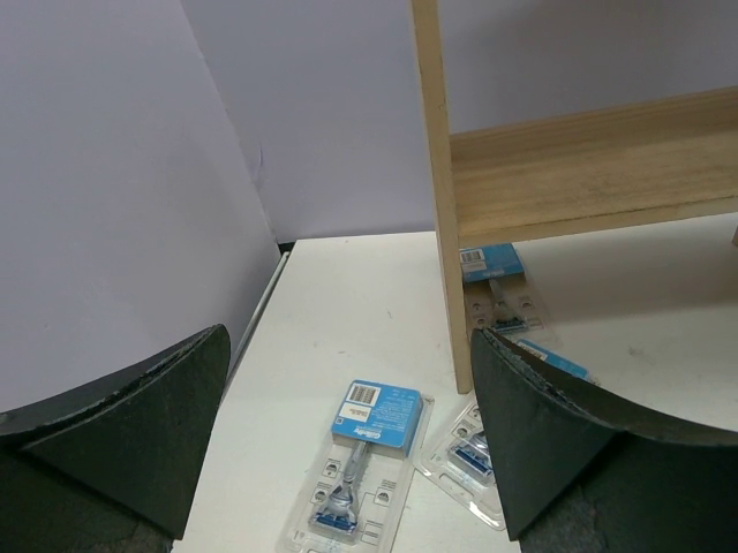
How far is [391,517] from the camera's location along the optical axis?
41.5 cm

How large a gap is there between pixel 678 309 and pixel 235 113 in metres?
0.644

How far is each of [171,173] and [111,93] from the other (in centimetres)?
11.0

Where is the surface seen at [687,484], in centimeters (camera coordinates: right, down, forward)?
(3.6, 2.3, 5.1)

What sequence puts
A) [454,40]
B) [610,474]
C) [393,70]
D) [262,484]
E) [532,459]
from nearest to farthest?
[610,474] < [532,459] < [262,484] < [454,40] < [393,70]

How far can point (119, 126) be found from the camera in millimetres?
467

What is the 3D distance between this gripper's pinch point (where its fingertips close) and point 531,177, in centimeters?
32.1

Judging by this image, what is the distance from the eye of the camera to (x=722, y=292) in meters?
0.536

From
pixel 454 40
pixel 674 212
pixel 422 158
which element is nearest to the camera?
pixel 674 212

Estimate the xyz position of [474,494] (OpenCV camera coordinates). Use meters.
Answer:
(0.099, 0.196, 0.415)

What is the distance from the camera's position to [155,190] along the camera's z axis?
1.700 feet

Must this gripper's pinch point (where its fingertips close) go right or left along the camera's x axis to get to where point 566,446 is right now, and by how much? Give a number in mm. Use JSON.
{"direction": "right", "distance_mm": 40}

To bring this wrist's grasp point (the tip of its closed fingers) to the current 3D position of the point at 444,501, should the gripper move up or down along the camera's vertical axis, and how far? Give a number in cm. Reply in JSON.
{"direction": "down", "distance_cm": 18.7}

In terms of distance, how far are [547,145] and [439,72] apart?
212mm

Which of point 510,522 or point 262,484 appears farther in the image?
point 262,484

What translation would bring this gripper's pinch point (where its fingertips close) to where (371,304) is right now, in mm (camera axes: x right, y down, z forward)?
(12, 15, 493)

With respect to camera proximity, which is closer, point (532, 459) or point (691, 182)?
point (532, 459)

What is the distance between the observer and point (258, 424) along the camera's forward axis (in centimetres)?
52.6

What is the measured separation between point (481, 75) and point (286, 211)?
0.375 metres

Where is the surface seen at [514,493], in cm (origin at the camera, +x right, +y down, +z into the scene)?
(3.5, 5.0, 10.6)

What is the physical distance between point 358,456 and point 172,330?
267mm

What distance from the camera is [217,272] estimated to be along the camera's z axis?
63.7cm

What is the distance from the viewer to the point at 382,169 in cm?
69.3

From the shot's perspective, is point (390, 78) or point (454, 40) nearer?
point (454, 40)

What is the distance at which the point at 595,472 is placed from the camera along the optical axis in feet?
0.228

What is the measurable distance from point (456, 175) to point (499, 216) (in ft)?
0.275

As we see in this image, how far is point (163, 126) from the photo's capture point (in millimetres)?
535
